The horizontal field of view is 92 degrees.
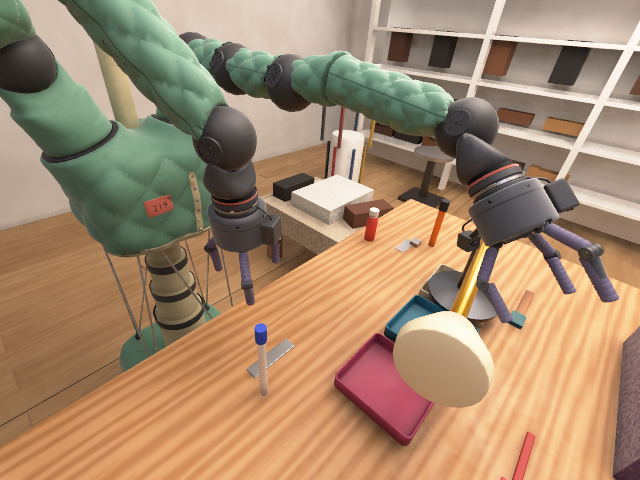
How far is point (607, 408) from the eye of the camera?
52.1 centimetres

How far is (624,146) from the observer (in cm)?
242.8

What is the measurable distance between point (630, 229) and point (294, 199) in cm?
283.9

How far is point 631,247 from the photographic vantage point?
2.634 metres

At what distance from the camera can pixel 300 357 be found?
0.559 meters

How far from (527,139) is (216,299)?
2.699m

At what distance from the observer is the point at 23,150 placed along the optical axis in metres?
2.108

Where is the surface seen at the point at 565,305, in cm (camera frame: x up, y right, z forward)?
(-15.2, 57.0, 72.3)

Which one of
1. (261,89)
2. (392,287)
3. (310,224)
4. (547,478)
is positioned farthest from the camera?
(310,224)

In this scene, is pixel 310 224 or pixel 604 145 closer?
pixel 310 224

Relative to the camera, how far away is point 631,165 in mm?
2442

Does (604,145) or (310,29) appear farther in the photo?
(310,29)

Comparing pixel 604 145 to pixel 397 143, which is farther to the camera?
pixel 397 143

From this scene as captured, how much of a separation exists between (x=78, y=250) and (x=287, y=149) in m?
2.517

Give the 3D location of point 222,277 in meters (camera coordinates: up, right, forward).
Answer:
(-0.236, -0.614, 1.963)

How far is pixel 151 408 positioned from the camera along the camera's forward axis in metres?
0.468

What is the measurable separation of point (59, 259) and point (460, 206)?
3.251m

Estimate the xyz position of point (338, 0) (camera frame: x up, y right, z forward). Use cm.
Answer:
(271.9, 21.0, 353.5)

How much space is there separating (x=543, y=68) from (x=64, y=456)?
3514 millimetres

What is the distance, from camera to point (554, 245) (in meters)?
2.571

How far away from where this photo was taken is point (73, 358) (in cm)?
143.8

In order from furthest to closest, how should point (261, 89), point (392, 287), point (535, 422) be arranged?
1. point (392, 287)
2. point (261, 89)
3. point (535, 422)

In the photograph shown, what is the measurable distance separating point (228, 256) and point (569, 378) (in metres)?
1.917
